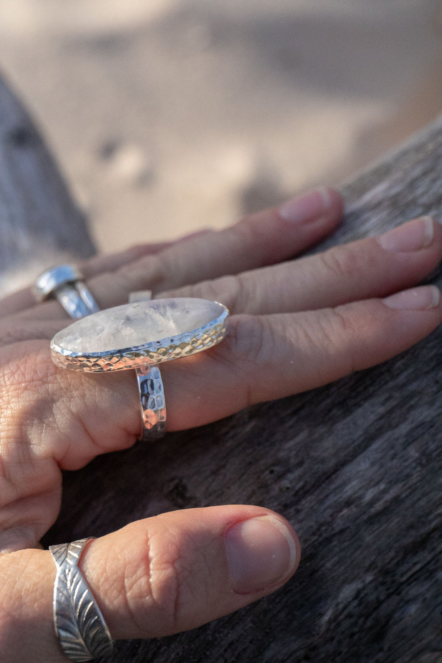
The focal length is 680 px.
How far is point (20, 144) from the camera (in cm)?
27.0
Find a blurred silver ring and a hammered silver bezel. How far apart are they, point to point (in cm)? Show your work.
Blurred silver ring: at (66, 290), depth: about 18.3 cm
Hammered silver bezel: at (144, 349), depth: about 13.3 cm
Difference across the image: about 3.1 cm
Depth difference = 18.3 - 13.3 = 5.0 cm
Straight-line distance = sqrt(difference across the image^2 + depth difference^2) = sqrt(3.1^2 + 5.0^2) = 5.9 cm
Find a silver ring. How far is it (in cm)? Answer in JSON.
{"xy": [142, 345], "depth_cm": 13.3}
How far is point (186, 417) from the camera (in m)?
0.144
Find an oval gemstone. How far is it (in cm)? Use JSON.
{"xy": [137, 325], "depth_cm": 13.9}
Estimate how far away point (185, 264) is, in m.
0.193
